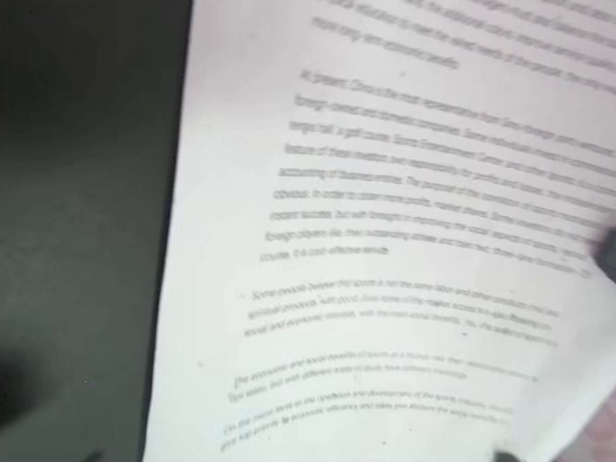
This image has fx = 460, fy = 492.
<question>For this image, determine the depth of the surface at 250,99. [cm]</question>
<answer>11.7 cm or so.</answer>
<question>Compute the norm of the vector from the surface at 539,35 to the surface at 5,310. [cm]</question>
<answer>Looks like 16.2 cm.</answer>
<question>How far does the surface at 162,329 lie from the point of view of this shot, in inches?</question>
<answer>I'd estimate 4.9 in.</answer>
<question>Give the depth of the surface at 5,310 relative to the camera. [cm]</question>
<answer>It's roughly 8.9 cm from the lens.</answer>
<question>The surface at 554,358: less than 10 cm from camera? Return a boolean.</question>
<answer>false</answer>
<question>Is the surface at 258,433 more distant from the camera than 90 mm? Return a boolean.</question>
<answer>true</answer>
